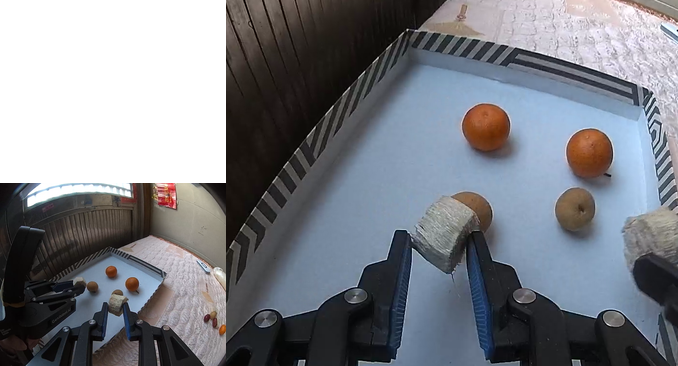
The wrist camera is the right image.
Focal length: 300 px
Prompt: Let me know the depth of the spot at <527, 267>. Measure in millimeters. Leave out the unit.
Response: 157

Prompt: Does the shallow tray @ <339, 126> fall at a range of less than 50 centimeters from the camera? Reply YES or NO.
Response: YES.

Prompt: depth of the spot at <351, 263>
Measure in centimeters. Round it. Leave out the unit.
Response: 16

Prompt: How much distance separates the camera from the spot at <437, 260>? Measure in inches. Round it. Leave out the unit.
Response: 4

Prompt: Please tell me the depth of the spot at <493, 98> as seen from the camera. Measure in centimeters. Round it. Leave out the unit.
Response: 24

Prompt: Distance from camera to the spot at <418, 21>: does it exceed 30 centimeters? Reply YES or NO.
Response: YES.

